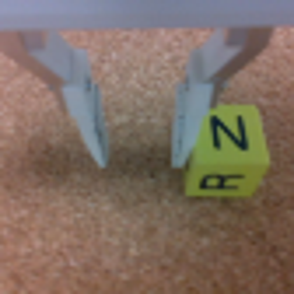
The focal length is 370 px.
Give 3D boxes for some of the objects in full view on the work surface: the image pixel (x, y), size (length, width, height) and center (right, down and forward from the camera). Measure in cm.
1. yellow letter cube: [229, 155], [3.5, 3.2, 3.7], [3.6, 0.4, 18.3] cm

